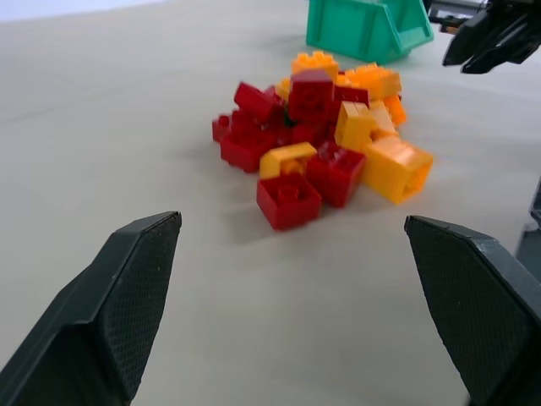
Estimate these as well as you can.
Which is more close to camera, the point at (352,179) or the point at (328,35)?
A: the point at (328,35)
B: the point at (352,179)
B
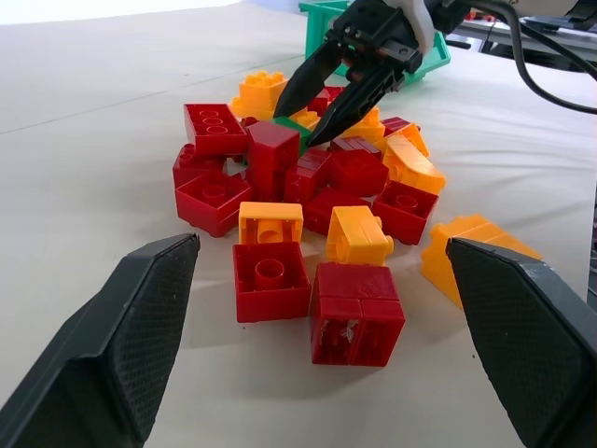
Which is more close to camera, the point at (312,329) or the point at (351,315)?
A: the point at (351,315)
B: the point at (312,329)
A
